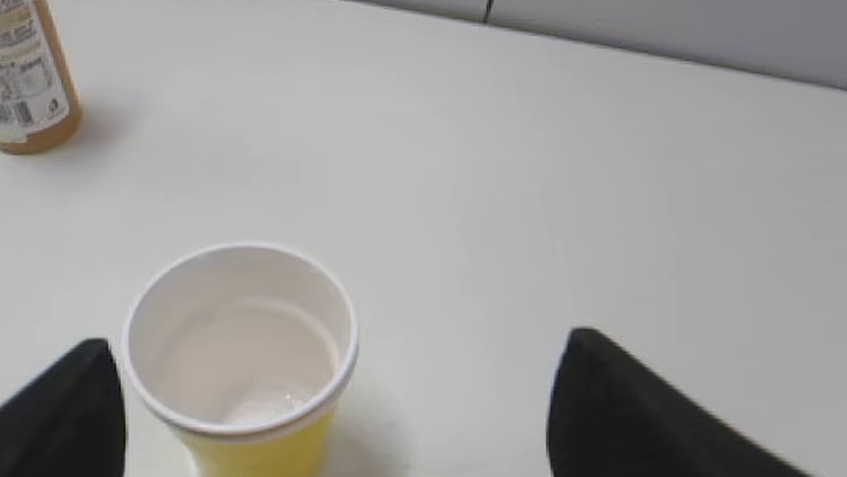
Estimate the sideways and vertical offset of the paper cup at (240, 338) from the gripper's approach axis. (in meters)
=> You'd move 0.036 meters to the left and 0.080 meters down.
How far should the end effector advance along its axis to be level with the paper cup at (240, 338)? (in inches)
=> The paper cup at (240, 338) is 5.9 inches ahead.
